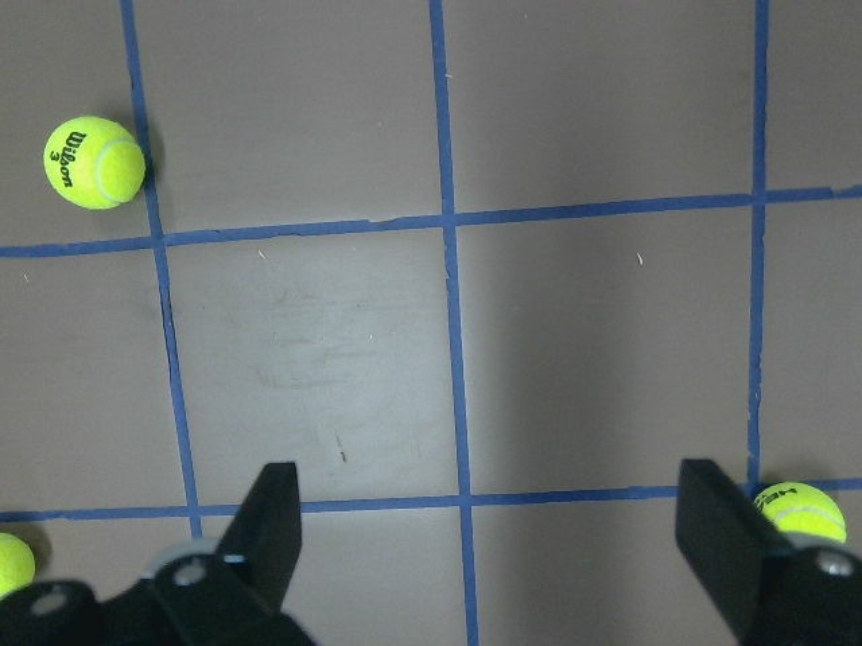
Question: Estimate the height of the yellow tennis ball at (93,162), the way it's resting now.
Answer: I'd say 0.06 meters.

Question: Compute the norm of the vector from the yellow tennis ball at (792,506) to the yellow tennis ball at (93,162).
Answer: Just about 0.58 meters.

